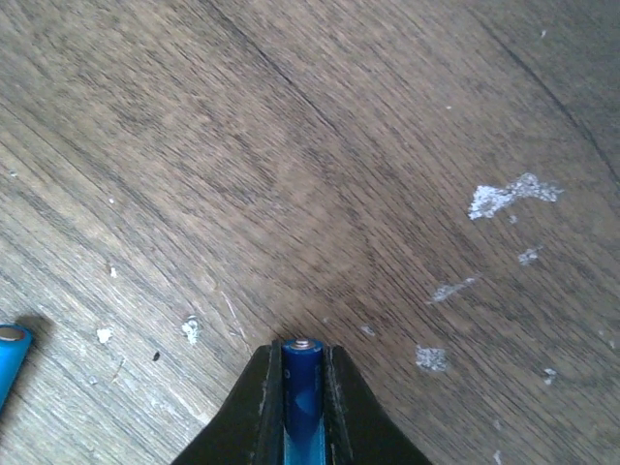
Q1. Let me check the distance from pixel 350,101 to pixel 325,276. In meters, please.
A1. Approx. 0.045 m.

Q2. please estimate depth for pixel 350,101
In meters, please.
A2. Approx. 0.096 m.

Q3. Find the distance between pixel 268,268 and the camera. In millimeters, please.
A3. Approx. 98 mm.

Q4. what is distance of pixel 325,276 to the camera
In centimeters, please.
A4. Approx. 9.8 cm.

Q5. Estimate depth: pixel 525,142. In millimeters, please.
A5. Approx. 95 mm.

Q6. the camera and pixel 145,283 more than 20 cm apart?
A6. No.

